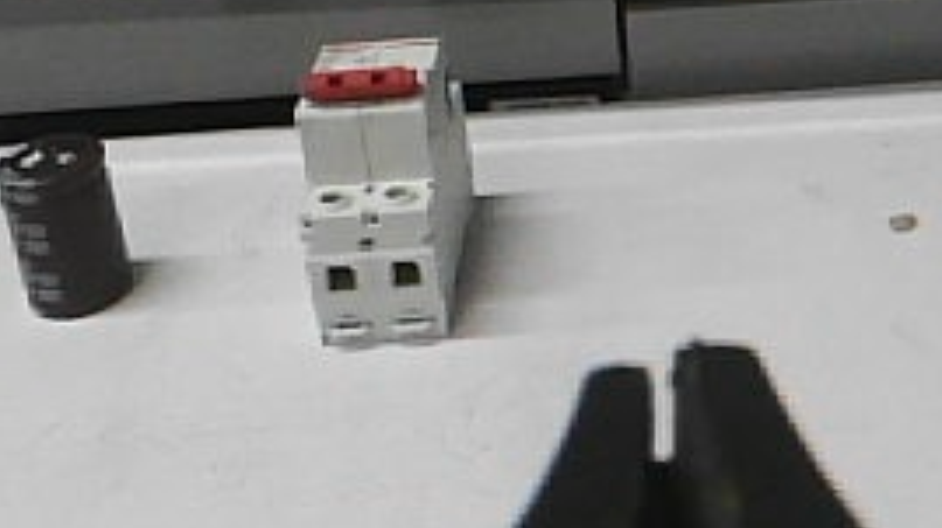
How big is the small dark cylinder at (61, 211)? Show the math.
Real span: about 5.2 cm
Endpoints: (42, 142), (90, 313)
Apparent span = sqrt((90 - 42)^2 + (313 - 142)^2) = 178 px
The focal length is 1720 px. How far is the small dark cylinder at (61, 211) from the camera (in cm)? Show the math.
Distance = focal length * real span / apparent span = 1720 * 5.2 / 178 = 50.2 cm
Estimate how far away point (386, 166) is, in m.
0.467
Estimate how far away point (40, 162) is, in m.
0.487
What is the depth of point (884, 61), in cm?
59.7
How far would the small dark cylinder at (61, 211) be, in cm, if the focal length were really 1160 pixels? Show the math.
Distance = focal length * real span / apparent span = 1160 * 5.2 / 178 = 33.9 cm
